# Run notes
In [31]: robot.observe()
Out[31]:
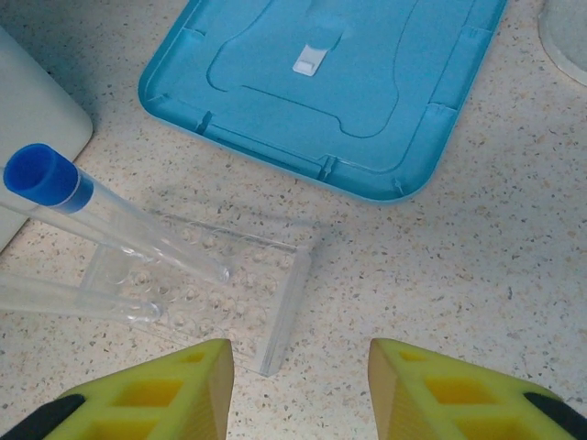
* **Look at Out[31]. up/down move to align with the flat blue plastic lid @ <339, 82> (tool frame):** Up 4.7 cm.
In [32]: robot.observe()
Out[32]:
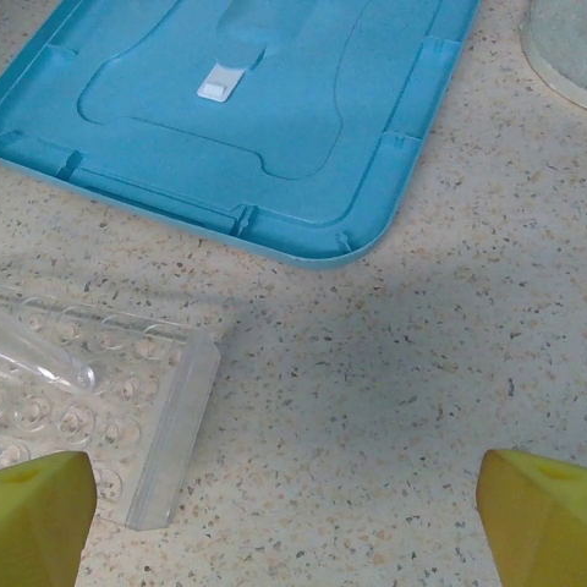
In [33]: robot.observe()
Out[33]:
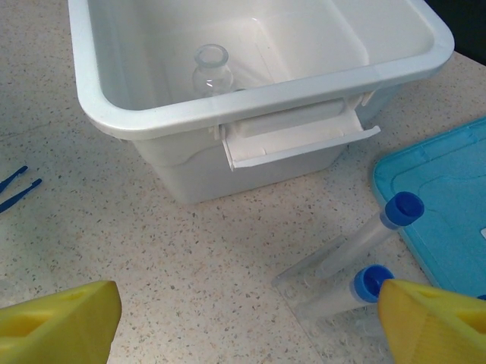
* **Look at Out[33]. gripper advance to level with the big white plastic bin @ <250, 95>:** 9.9 cm.
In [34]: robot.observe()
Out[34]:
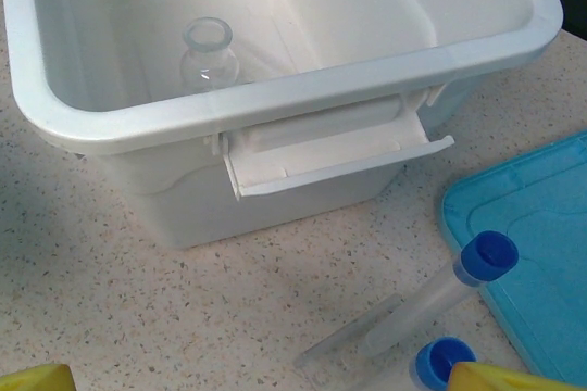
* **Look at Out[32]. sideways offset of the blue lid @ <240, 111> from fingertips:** Left 2.4 cm.
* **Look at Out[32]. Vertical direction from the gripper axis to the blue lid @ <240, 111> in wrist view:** Up.
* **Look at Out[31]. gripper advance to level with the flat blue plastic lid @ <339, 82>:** 23.1 cm.
